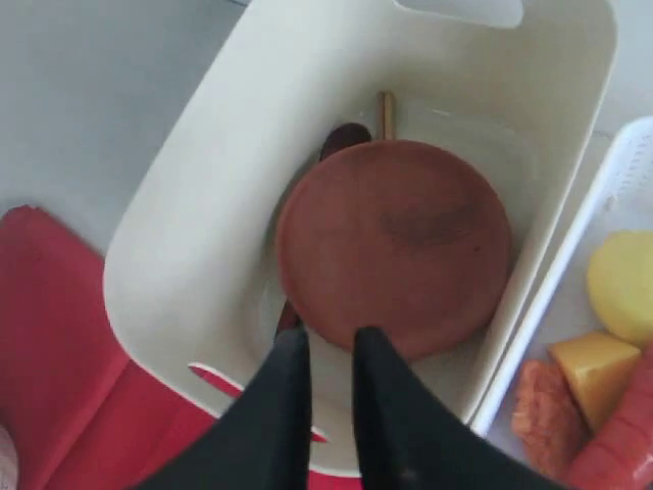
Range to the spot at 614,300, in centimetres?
Its depth is about 26.3 centimetres.
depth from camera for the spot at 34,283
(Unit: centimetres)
Depth: 42.2 centimetres.
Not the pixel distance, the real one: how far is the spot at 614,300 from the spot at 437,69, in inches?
Estimated: 7.1 inches.
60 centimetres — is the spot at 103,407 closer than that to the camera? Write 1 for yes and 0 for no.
1
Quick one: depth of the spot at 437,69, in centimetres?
The depth is 34.0 centimetres.
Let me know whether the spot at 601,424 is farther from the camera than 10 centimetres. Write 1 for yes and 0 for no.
1
